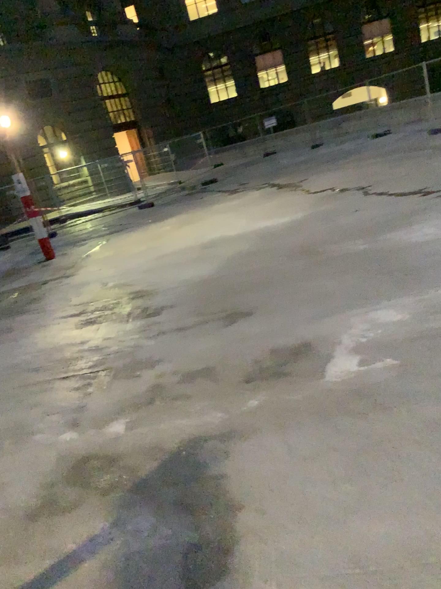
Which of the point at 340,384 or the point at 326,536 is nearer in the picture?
the point at 326,536

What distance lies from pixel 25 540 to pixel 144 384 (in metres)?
1.43

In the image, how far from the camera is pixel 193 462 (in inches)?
100

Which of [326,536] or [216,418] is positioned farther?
[216,418]

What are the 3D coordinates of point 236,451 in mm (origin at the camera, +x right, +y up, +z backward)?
(90, -845, -2543)

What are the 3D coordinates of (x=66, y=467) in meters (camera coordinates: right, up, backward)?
(-0.88, -1.03, -2.81)

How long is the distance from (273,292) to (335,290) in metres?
0.65

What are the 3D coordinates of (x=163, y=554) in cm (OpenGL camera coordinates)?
(-23, -109, -200)

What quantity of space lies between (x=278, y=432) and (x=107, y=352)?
2261 mm

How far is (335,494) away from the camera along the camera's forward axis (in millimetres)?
2072

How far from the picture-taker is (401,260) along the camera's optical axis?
472 cm

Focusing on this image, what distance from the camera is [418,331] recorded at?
328cm

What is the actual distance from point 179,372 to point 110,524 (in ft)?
4.83

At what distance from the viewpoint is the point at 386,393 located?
2.69m

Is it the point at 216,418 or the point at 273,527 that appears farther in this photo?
the point at 216,418

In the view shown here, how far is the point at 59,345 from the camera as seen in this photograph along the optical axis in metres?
4.93

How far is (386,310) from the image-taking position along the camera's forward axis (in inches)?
147

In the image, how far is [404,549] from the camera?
1.74 metres

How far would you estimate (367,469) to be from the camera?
2.17 metres

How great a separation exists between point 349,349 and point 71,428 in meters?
1.93

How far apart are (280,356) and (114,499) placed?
1522 millimetres
